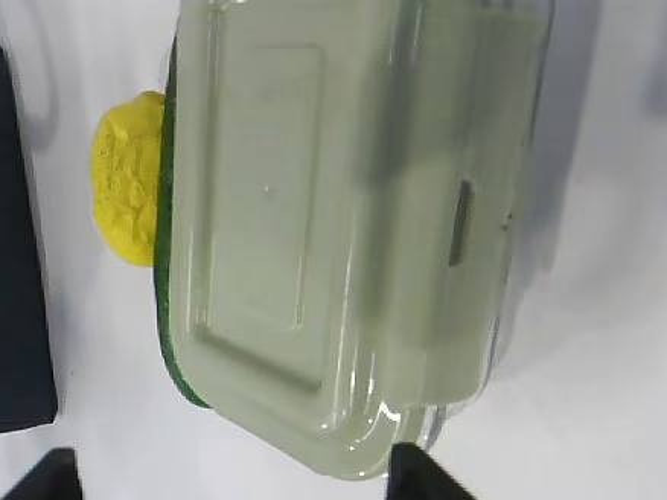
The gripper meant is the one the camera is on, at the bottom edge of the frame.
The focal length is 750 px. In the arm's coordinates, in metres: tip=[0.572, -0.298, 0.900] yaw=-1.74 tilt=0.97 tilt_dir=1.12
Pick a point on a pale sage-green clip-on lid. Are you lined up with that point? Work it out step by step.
Pale sage-green clip-on lid: pixel (351, 151)
Going straight down, the gripper lands at: (609, 380)
Offset right in the picture ≈ -0.031 m
Offset up in the picture ≈ 0.057 m
Picture right, in the arm's axes = (cos(yaw), sin(yaw)) = (cos(-1.74), sin(-1.74)) = (-0.168, -0.986)
Picture up, in the arm's axes = (-sin(yaw), cos(yaw)) = (0.986, -0.168)
Move = offset right * picture right + offset up * picture up = -0.031 * (-0.168, -0.986) + 0.057 * (0.986, -0.168) = (0.061, 0.021) m
New position = tip + move = (0.572, -0.298) + (0.061, 0.021) = (0.633, -0.277) m
Length of the move = sqrt(0.061^2 + 0.021^2) = 0.065 m
Lined up (within 0.02 m)? 0.065 >= 0.02, so no
